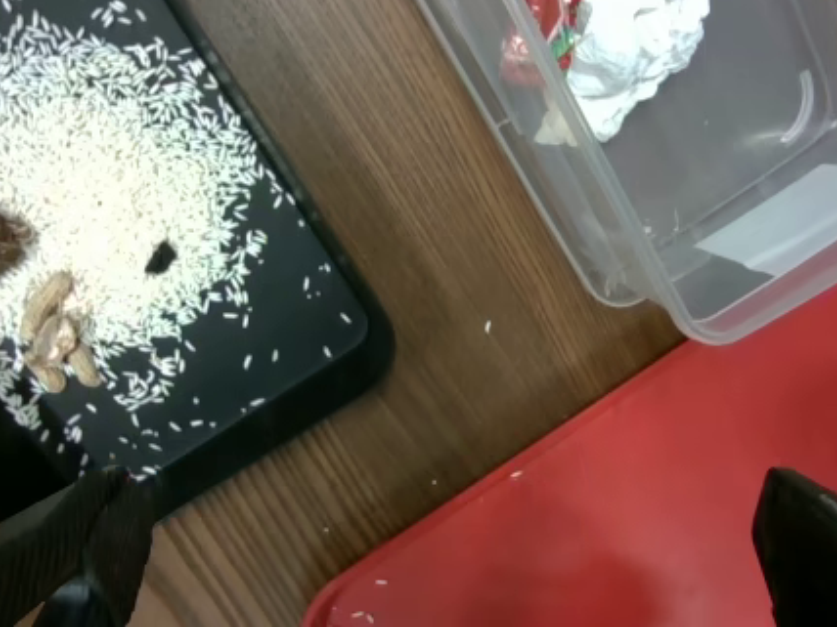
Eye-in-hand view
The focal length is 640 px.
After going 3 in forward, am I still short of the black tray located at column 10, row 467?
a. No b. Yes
b
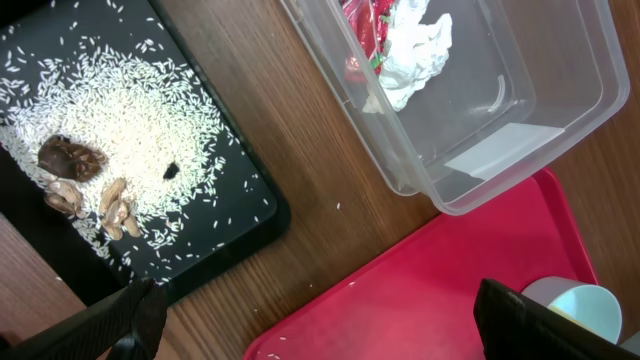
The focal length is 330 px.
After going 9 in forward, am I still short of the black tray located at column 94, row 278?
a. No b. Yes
a
